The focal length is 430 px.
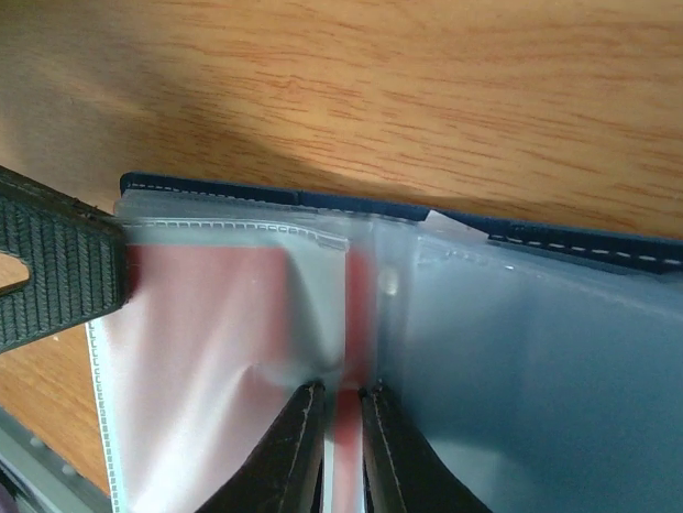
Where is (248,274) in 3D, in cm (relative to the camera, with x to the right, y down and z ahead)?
(-1.9, 0.4, 8.9)

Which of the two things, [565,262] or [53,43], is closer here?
[565,262]

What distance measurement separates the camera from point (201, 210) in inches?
3.79

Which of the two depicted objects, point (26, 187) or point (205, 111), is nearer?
point (26, 187)

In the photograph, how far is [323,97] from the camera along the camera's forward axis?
0.087m

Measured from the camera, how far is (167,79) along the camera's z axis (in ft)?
0.352

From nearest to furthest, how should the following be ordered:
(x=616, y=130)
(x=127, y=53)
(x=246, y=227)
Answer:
(x=616, y=130)
(x=246, y=227)
(x=127, y=53)

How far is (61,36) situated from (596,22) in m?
0.137

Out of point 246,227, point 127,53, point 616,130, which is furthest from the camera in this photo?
point 127,53

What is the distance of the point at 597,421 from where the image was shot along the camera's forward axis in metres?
0.069

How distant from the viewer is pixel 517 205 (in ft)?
0.243

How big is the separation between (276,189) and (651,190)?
0.230 ft

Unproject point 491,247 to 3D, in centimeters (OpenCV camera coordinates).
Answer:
(2.5, -0.2, 7.2)

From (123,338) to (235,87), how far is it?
64 mm

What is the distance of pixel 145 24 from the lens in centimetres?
10.6

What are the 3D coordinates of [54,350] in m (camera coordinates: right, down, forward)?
(-0.116, 0.038, 0.174)

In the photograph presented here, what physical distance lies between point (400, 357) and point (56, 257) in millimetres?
65

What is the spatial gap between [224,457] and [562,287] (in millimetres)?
85

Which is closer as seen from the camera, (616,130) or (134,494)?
(616,130)

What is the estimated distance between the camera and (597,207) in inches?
2.69

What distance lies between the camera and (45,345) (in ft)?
0.579

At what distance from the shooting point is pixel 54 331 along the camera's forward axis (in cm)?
7.7

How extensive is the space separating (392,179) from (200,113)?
5.2 centimetres
